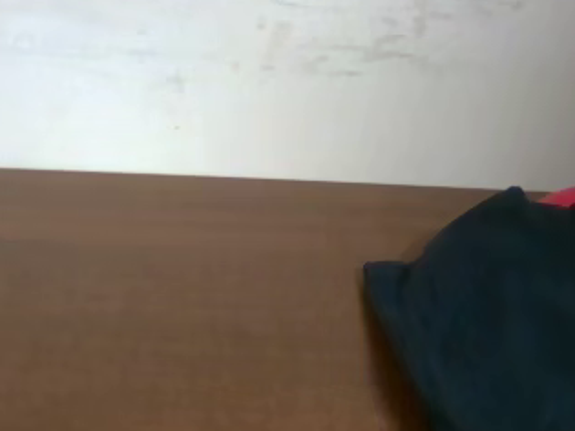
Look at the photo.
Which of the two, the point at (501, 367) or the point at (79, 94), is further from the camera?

the point at (79, 94)

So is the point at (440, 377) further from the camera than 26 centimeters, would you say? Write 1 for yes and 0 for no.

1

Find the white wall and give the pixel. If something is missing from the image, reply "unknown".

(216, 28)

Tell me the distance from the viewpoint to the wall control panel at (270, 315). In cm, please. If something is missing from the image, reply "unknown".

unknown

